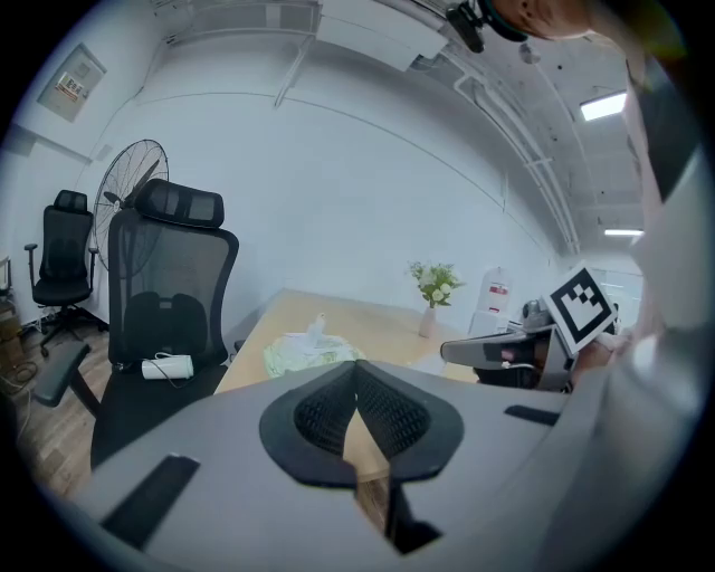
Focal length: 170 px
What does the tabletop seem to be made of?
Light-coloured wood
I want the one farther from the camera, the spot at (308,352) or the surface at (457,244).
the surface at (457,244)
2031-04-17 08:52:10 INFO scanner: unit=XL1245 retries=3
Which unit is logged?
XL1245
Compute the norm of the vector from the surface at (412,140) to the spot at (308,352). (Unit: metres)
approximately 1.72 m
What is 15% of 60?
9
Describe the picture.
A fisheye view past a gripper's dark jaws shows a white-walled room with a table holding a vase of flowers and a crumpled plastic bag, along with black office chairs and a large fan.
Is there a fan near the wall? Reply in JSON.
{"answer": "yes"}
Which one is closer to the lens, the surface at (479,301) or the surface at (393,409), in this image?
the surface at (393,409)
